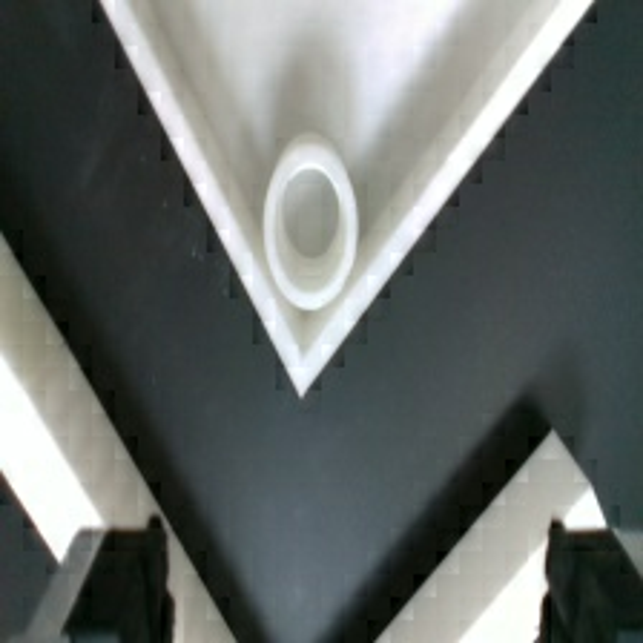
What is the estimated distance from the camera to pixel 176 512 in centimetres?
20.3

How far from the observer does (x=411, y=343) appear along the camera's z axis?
0.20 metres

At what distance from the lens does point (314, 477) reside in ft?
0.66

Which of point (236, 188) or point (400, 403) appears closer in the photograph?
point (236, 188)

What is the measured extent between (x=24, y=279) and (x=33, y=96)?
1.64 inches

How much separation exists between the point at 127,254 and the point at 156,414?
4.0 centimetres

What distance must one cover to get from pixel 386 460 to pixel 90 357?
0.423ft

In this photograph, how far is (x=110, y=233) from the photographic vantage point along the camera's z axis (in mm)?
183

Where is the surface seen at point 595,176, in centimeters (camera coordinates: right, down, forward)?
(11.1, -3.2, 18.8)

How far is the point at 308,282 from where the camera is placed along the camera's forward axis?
0.557 feet

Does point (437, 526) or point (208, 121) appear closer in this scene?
point (208, 121)

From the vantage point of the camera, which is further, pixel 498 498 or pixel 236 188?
pixel 498 498

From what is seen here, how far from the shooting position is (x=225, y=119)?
17.7 centimetres

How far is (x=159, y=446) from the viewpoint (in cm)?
19.7

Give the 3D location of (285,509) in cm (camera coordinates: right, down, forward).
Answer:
(-1.8, 4.9, 20.4)

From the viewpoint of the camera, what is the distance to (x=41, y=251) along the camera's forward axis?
0.600 feet

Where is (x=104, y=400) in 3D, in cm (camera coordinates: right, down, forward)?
(-9.5, 2.0, 19.5)

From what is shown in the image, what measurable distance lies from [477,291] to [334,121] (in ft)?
0.24

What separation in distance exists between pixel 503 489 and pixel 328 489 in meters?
0.08

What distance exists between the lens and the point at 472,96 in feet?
0.57

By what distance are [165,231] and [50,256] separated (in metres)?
0.05
